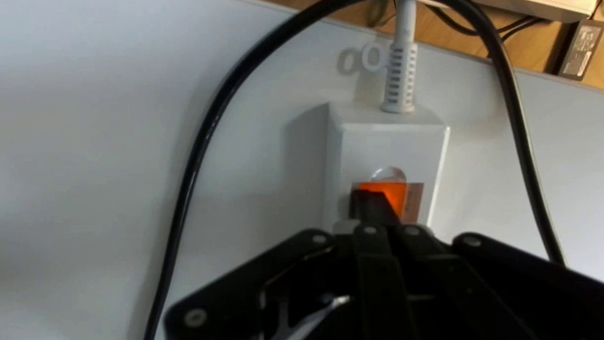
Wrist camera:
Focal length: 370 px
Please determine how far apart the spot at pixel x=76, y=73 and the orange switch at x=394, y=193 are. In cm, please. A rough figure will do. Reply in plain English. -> The estimated distance from the orange switch at x=394, y=193 to the spot at pixel x=76, y=73 is 16 centimetres.
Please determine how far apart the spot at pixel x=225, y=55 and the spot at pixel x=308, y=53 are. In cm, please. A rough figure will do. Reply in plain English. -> The estimated distance from the spot at pixel x=308, y=53 to the spot at pixel x=225, y=55 is 4 centimetres.
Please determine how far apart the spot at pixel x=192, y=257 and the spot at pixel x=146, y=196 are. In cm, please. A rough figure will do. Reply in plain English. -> The estimated distance from the spot at pixel x=146, y=196 to the spot at pixel x=192, y=257 is 5 centimetres.
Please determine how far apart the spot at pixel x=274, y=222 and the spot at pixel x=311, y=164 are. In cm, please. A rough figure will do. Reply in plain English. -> The estimated distance from the spot at pixel x=311, y=164 to the spot at pixel x=274, y=222 is 4 centimetres.
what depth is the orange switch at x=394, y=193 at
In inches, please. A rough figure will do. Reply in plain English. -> In this image, the depth of the orange switch at x=394, y=193 is roughly 7 inches.
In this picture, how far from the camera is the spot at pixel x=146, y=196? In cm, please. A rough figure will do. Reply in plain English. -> The distance from the camera to the spot at pixel x=146, y=196 is 21 centimetres.
